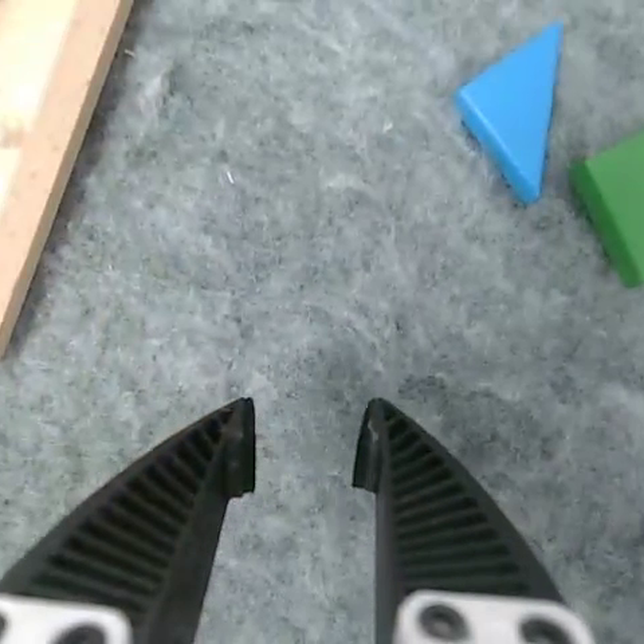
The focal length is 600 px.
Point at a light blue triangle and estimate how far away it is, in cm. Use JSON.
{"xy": [515, 109], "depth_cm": 15.4}
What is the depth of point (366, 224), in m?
0.160
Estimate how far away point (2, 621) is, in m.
0.071
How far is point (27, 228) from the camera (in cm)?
14.8
